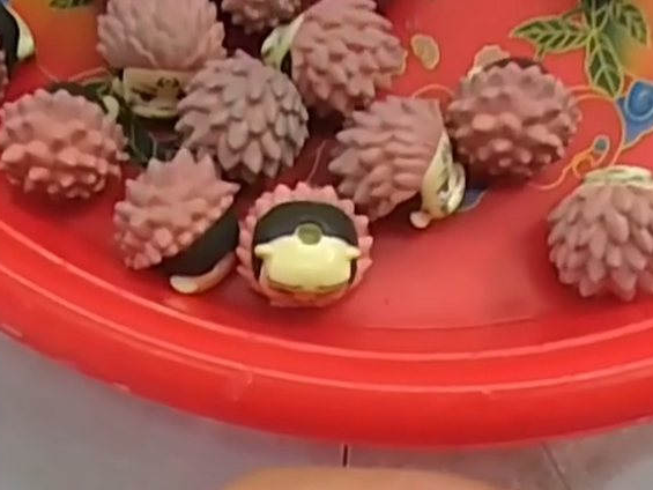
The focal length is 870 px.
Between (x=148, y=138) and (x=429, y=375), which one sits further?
(x=148, y=138)

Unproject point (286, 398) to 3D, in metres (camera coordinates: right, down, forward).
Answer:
(-0.005, 0.020, 0.116)

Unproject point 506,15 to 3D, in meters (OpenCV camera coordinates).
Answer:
(0.032, -0.041, 0.157)

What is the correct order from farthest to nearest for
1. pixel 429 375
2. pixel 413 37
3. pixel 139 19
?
pixel 413 37 > pixel 139 19 > pixel 429 375

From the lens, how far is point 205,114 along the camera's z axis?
135 mm

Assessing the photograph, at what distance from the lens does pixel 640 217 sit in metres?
0.130

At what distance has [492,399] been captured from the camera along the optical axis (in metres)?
0.116

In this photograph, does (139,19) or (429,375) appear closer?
(429,375)

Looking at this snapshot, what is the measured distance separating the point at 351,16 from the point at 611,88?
0.161 feet

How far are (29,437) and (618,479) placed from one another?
0.097 m

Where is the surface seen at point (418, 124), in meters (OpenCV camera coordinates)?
(0.014, -0.019, 0.135)

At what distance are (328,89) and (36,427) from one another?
0.074 metres

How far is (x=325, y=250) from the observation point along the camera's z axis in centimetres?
12.9

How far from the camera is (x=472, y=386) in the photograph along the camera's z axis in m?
0.116

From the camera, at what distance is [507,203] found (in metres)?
0.150

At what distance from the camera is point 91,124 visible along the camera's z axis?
13.5 centimetres

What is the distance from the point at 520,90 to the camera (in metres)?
0.136

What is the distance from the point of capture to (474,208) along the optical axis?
0.493 feet

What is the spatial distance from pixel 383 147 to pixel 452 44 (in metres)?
0.035

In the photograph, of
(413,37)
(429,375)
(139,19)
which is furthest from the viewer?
(413,37)

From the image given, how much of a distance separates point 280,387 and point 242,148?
0.130 feet

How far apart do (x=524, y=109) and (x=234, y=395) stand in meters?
0.062

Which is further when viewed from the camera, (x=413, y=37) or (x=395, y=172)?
(x=413, y=37)
